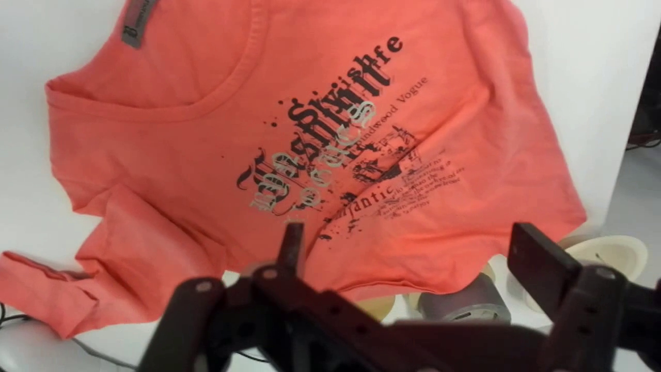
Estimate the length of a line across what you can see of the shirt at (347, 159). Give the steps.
Actual size ≈ 49.3 cm
Edge pixels: (52, 170), (561, 152)
Apparent size = √((561 - 52)² + (170 - 152)²) = 509 px
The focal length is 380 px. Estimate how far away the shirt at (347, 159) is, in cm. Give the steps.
Distance = focal length · actual size / apparent size = 380 · 49.3 / 509 = 36.8 cm
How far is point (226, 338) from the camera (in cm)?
11.2
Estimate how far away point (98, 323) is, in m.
0.483
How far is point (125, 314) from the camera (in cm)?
47.6
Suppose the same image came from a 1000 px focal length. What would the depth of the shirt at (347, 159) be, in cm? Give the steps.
Distance = focal length · actual size / apparent size = 1000 · 49.3 / 509 = 96.9 cm
